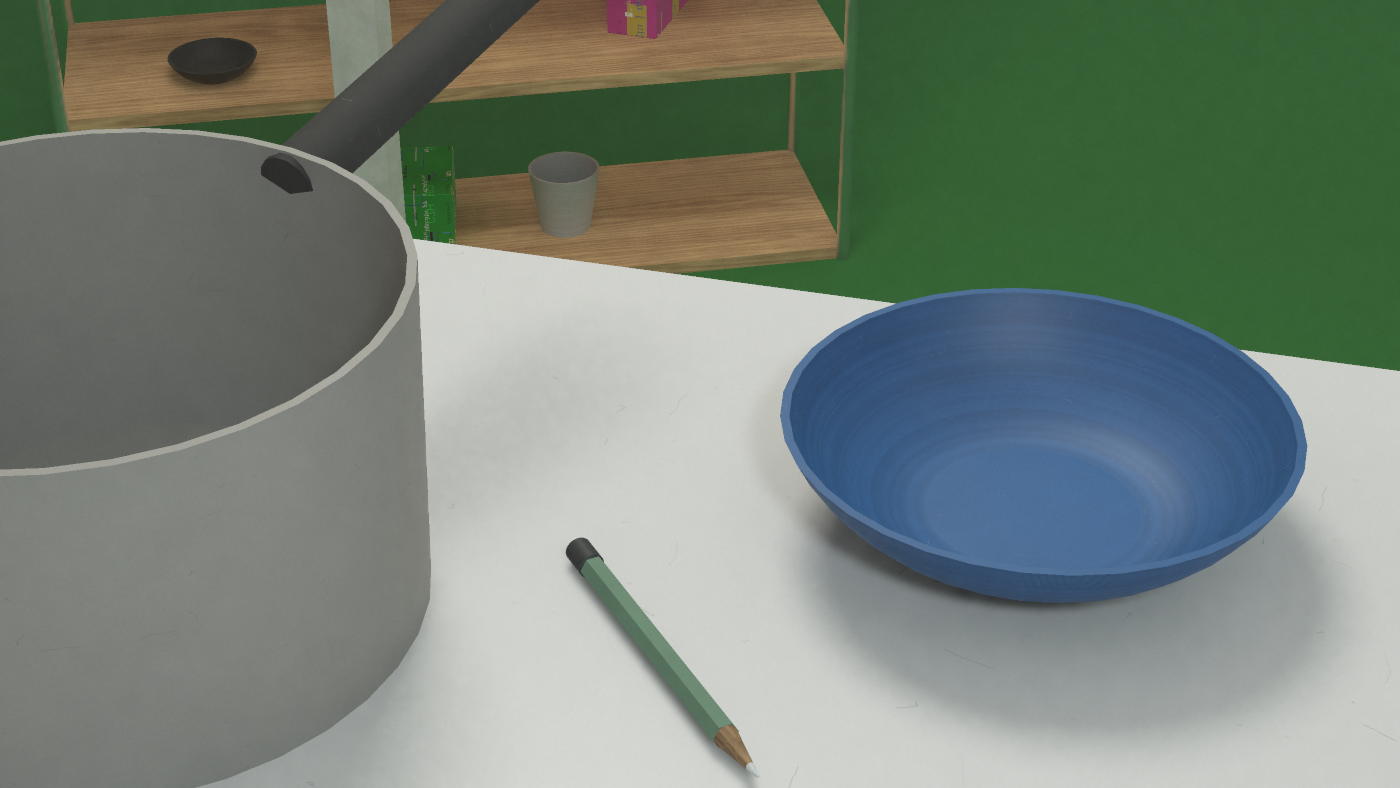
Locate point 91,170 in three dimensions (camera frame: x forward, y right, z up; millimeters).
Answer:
(759, -199, 73)

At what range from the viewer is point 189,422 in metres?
0.811

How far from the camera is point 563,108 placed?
3.129 m

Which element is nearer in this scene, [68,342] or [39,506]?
[39,506]

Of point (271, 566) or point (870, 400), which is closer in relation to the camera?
point (271, 566)

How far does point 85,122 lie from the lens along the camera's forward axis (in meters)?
2.505

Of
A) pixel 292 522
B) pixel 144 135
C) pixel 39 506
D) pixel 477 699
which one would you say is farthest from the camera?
pixel 144 135

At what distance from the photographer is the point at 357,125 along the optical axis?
758mm

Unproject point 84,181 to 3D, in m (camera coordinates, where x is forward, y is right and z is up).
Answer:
(0.761, -0.202, 0.070)

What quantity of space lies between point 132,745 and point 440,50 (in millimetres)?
266

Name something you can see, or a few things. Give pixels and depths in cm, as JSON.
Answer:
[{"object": "bowl", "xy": [1042, 441], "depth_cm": 80.2}]

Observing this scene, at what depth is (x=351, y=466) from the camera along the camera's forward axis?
0.646 metres

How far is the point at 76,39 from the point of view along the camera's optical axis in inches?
105.43

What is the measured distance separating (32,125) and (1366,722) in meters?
2.671

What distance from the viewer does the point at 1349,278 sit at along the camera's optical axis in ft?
9.000

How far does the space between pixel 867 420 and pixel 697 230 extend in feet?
6.660

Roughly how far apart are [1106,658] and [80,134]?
36.7cm

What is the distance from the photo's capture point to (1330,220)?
2865mm
